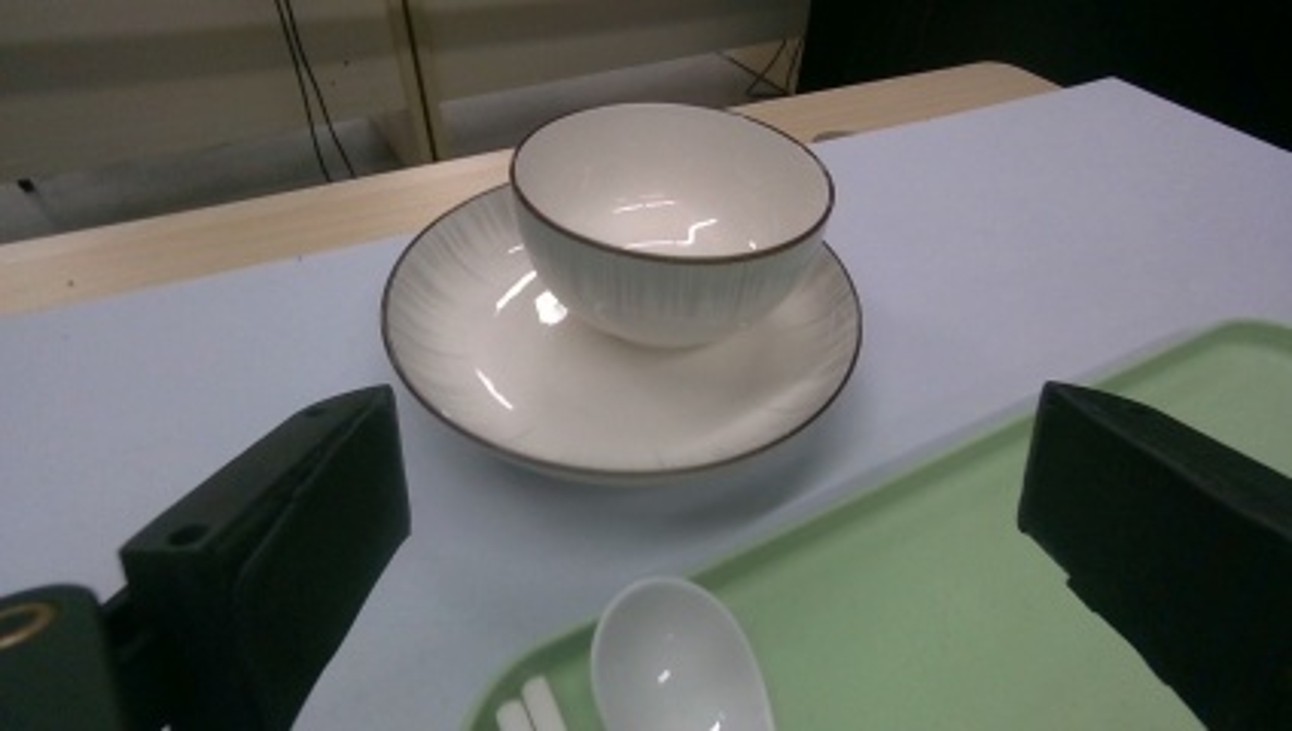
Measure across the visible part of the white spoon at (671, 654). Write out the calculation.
Real span ≈ 4.4 cm
Edge pixels: (592, 654), (754, 654)
Span in the image = 754 - 592 = 162 px
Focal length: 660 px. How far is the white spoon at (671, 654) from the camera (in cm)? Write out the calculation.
Depth = focal length * real span / span in the image = 660 * 4.4 / 162 = 17.9 cm
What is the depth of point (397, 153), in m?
1.55
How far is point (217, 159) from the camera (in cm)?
161.0
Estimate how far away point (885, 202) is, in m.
0.36
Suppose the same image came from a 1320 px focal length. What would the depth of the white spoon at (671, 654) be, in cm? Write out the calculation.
Depth = focal length * real span / span in the image = 1320 * 4.4 / 162 = 35.9 cm
